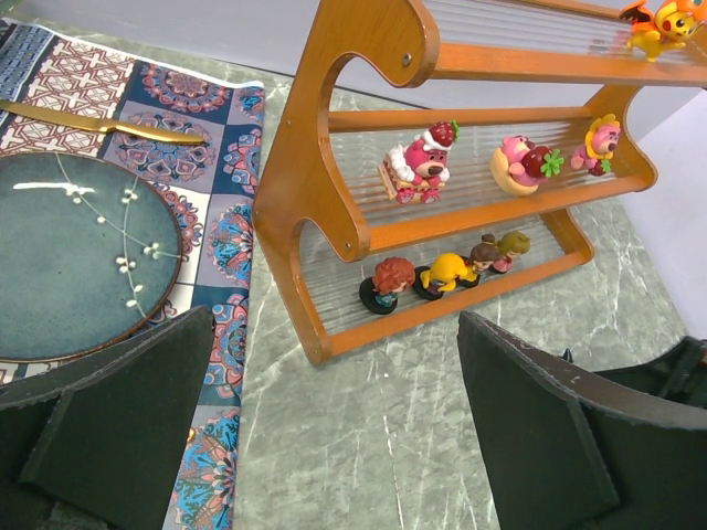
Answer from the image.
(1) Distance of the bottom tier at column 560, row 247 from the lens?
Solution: 27.4 inches.
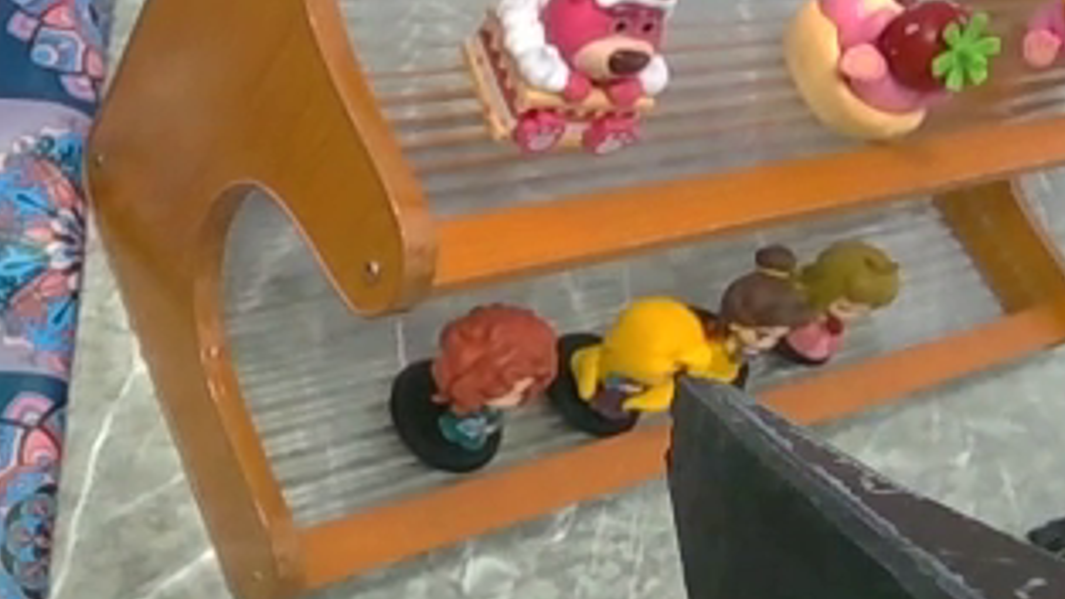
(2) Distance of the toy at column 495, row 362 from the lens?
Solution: 18.2 inches.
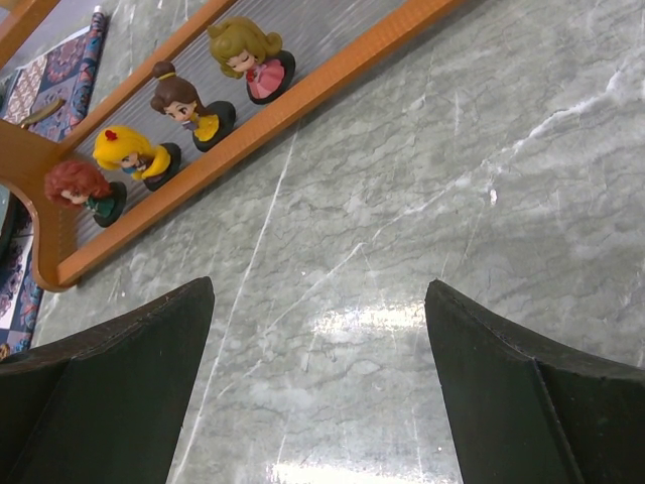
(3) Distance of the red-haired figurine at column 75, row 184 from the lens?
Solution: 13.1 inches.
